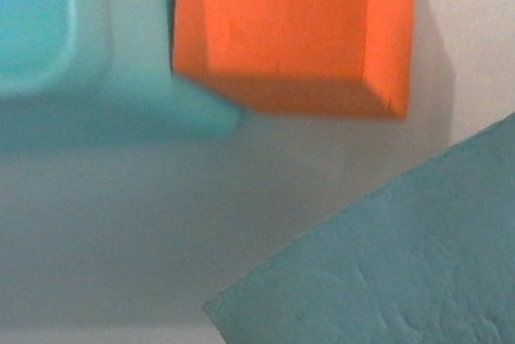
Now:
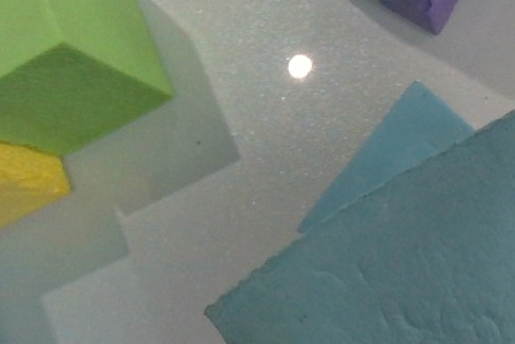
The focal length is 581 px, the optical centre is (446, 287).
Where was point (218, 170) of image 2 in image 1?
out of view
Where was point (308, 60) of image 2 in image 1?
out of view
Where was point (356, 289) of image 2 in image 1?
moved
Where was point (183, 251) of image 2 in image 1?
out of view
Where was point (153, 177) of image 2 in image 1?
out of view
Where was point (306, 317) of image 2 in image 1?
moved
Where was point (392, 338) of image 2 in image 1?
moved
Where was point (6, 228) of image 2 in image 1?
out of view
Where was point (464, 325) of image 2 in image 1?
moved
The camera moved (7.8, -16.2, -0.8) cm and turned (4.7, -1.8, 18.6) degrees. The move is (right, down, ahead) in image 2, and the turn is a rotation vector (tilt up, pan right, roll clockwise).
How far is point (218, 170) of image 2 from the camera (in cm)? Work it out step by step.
Same point in image 1: out of view, so can't triangulate
Depth ~ 24.9 cm
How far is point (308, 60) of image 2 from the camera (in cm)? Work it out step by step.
Same point in image 1: out of view, so can't triangulate
Depth ~ 24.3 cm
